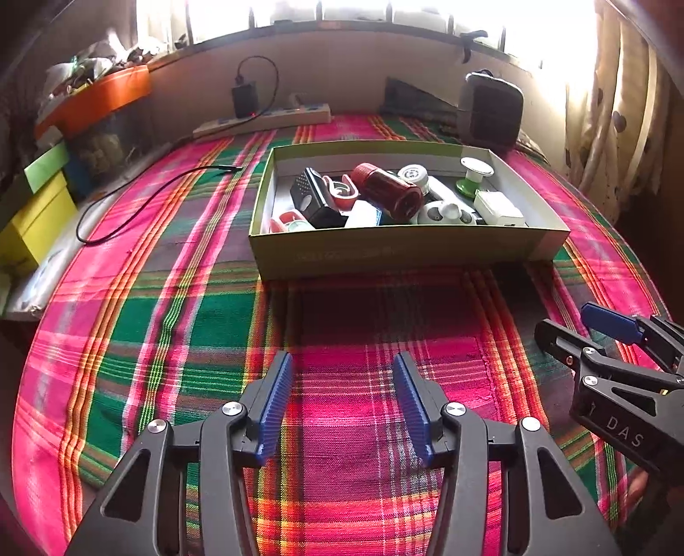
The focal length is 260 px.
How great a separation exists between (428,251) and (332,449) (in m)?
0.122

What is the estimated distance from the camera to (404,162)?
0.248 metres

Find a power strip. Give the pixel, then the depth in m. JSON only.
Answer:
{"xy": [260, 119], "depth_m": 0.375}

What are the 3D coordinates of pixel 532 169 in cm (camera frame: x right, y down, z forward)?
(32.6, -20.7, 32.6)

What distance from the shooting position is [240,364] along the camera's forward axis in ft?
0.415

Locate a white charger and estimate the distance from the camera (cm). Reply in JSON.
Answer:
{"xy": [498, 210], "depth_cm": 18.3}

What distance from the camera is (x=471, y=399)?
4.44 inches

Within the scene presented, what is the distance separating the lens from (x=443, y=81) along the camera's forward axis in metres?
0.406

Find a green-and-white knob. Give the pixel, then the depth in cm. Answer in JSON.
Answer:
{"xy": [475, 173], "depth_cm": 20.8}

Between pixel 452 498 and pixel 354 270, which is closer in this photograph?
pixel 452 498

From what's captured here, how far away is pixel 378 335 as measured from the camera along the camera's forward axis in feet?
0.452

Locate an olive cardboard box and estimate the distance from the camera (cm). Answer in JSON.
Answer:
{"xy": [402, 252], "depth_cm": 15.3}

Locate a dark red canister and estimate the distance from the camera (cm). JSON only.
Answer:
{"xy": [387, 195], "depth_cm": 17.9}

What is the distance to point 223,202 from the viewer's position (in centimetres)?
22.5

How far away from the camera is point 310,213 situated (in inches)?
6.57

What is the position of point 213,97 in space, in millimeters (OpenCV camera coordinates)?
(-276, -414, 402)

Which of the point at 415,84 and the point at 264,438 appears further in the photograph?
the point at 415,84

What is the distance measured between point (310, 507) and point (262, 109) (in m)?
0.606

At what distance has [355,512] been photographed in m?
0.082

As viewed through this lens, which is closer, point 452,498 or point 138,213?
point 452,498

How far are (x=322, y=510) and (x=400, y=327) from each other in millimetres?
101

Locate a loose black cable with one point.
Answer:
(150,199)

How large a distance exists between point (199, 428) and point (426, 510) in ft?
0.321
